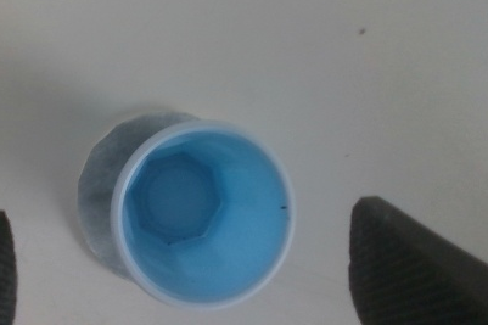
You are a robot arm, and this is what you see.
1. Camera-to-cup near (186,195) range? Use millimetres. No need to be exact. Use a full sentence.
The cup near (186,195) lies at roughly 281 mm from the camera.
